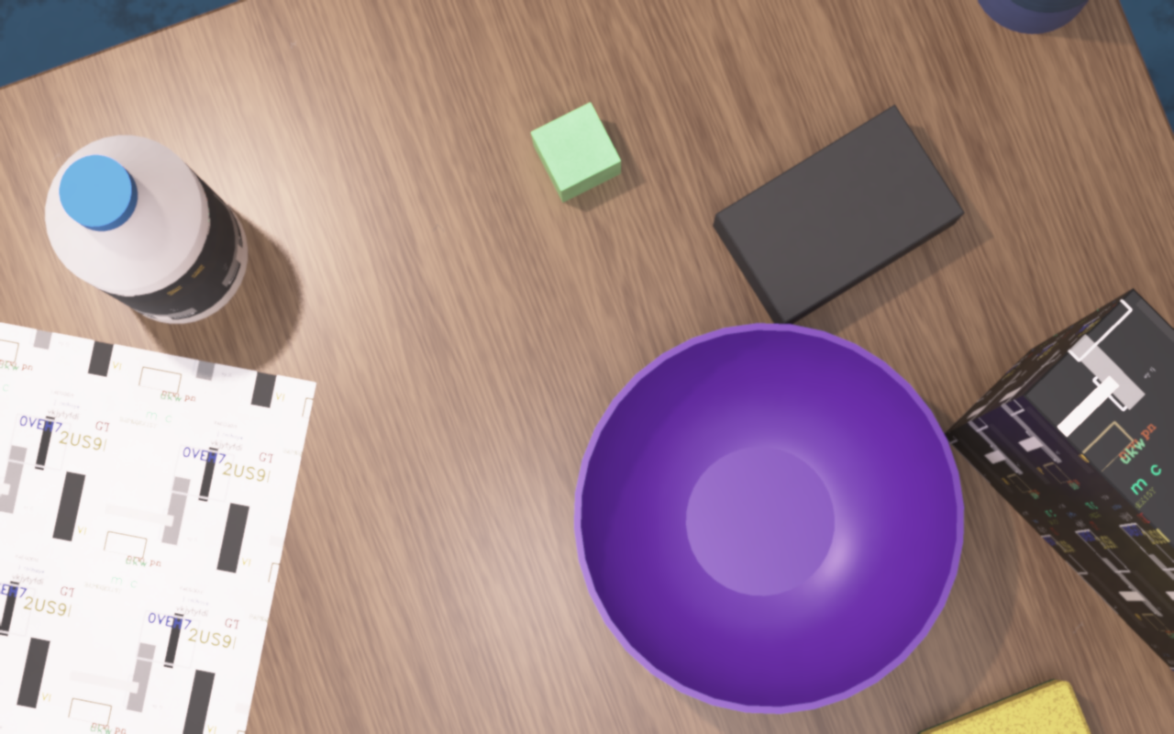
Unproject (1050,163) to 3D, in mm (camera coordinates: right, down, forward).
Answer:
(227, -99, 1076)

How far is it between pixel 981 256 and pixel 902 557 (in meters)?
0.155

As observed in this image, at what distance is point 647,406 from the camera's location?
1031mm

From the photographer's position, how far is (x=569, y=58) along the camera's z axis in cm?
108.5

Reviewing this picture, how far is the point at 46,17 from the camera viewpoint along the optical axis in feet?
6.073

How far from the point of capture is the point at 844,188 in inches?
40.93

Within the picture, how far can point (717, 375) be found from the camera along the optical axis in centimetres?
103.9

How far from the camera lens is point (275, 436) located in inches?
42.03

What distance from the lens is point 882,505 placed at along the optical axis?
1046 mm

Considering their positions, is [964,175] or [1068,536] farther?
[964,175]

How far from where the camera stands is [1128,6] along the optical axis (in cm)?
183.8

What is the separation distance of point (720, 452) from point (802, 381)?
0.054 meters

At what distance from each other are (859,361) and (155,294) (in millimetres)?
320

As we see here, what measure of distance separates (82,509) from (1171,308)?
53.7 cm

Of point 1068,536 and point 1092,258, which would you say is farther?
point 1092,258

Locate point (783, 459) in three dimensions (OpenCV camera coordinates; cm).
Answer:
(9.5, 4.4, 105.9)
